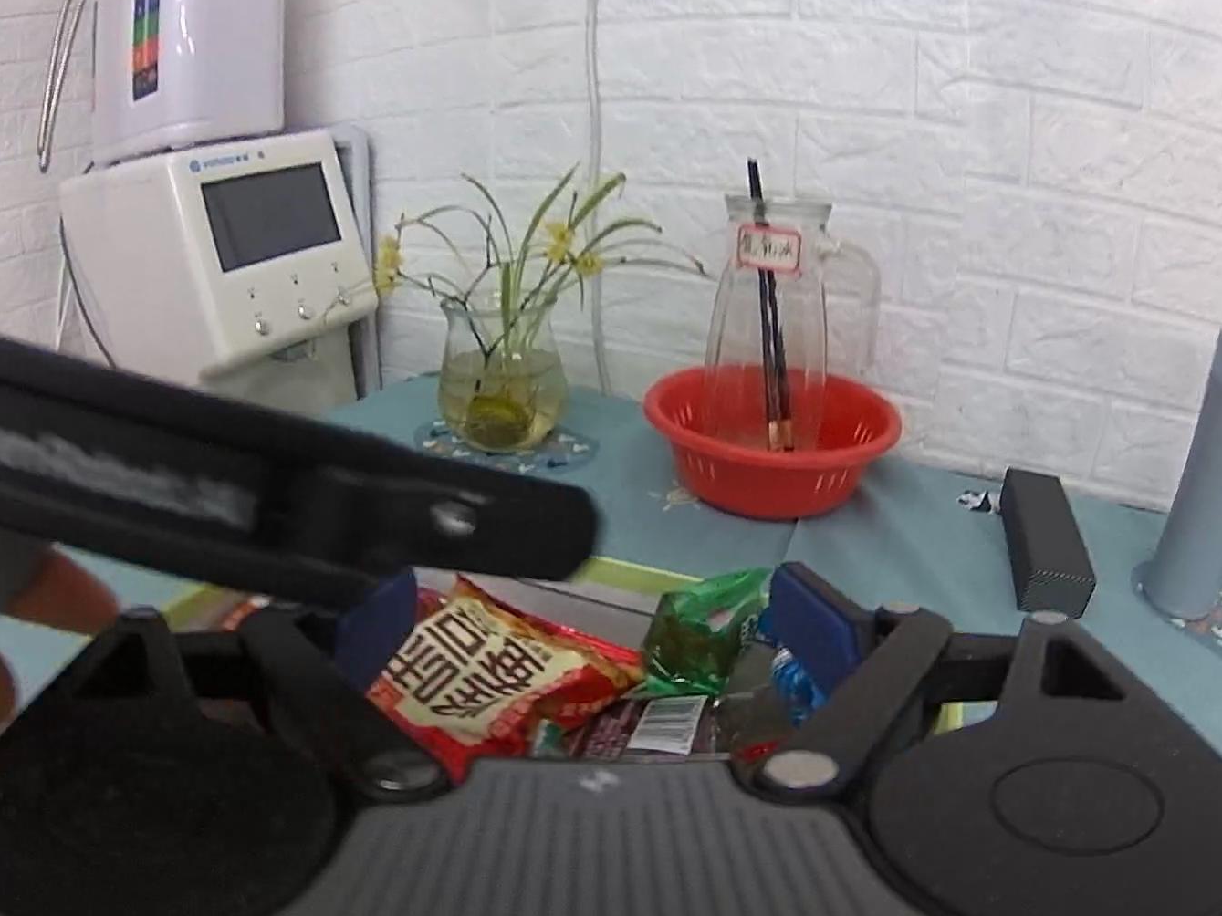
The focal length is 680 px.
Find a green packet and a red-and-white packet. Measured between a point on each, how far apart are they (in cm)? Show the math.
Green packet: pixel (698, 631), depth ≈ 21.3 cm
Red-and-white packet: pixel (484, 677), depth ≈ 20.0 cm
Difference across the image ≈ 6.9 cm
Depth difference = 21.3 − 20.0 = 1.3 cm
Distance = √(difference across the image² + depth difference²) = √(6.9² + 1.3²) = 7.0 cm
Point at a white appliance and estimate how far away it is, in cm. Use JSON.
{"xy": [219, 257], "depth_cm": 57.9}
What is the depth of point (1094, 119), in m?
0.382
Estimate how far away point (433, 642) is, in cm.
20.5
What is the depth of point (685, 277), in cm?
59.8
